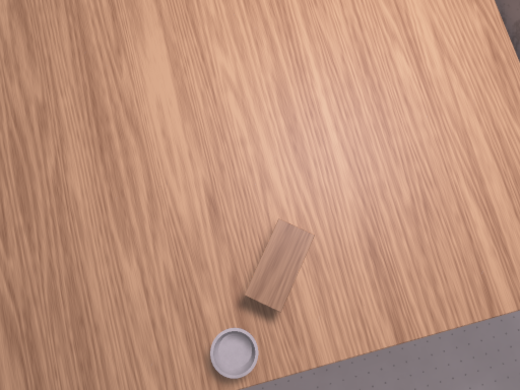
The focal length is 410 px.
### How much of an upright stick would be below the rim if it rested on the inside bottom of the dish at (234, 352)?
Roughly 1.9 cm.

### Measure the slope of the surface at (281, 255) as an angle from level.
Roughly 0°.

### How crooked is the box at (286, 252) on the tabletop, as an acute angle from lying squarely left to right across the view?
Roughly 65°.

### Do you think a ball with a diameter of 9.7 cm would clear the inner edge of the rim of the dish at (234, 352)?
No.

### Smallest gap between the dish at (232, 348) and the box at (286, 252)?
Roughly 4.8 cm.

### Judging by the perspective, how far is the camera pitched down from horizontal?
Roughly 80°.

